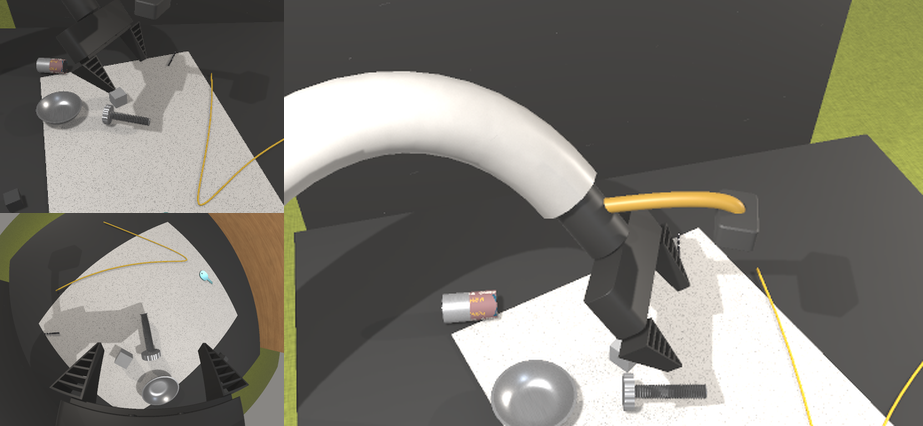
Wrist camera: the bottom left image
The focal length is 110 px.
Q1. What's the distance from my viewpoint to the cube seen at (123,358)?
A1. 7.9 in

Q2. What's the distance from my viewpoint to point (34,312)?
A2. 7.8 in

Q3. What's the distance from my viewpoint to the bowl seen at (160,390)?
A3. 9.3 in

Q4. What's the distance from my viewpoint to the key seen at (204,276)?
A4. 9.5 in

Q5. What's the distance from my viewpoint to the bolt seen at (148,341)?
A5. 8.1 in

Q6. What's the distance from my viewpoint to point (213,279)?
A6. 9.8 in

